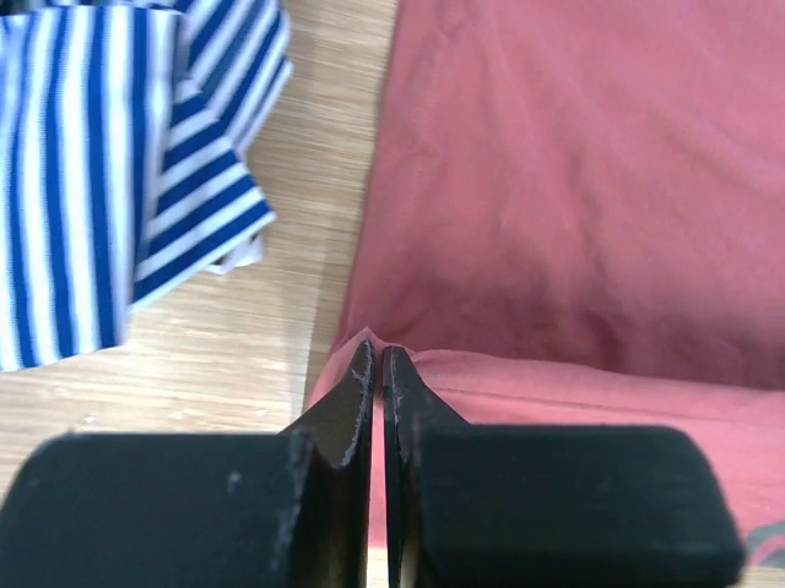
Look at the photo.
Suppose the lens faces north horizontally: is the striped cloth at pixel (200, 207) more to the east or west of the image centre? West
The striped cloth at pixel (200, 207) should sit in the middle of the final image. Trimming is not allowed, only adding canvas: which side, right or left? Left
